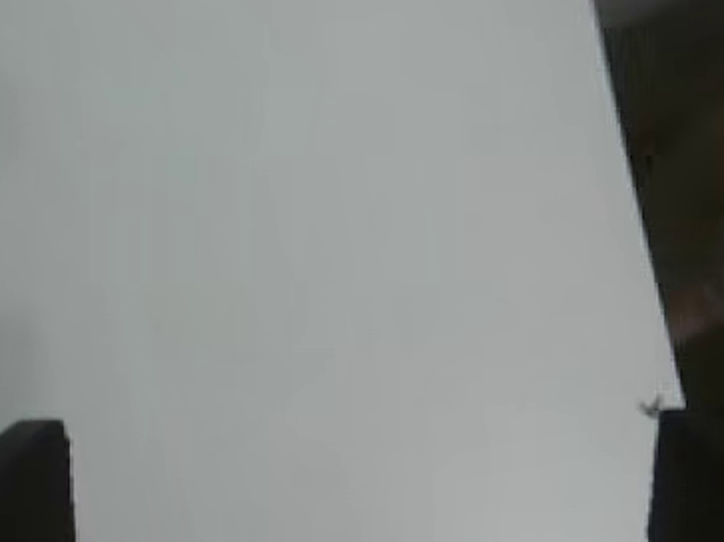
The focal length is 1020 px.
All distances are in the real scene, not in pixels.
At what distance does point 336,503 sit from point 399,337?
0.07 metres

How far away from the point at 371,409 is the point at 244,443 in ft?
0.17

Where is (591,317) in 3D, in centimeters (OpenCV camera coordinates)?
(9.7, 2.0, 43.7)

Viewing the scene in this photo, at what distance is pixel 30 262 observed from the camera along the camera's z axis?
400mm

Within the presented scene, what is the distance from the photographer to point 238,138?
41.9cm

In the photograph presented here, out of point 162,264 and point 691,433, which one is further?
point 162,264

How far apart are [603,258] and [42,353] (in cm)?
23.4

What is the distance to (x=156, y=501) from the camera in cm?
39.8

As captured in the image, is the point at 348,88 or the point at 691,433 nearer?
the point at 691,433

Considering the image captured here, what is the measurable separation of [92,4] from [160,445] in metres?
0.18

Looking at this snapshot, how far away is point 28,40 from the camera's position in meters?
0.41

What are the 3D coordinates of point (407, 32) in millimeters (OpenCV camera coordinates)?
(20, -103, 436)

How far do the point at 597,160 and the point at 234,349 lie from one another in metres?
0.18

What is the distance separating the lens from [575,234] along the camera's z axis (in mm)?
440

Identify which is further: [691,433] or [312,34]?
[312,34]

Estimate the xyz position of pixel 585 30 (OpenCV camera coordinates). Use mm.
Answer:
(99, -107, 452)

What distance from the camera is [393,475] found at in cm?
41.4

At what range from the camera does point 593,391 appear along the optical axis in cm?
43.3

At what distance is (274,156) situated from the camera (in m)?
0.42

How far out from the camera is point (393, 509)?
41.2 cm

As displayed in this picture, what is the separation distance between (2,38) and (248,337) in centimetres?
15.5
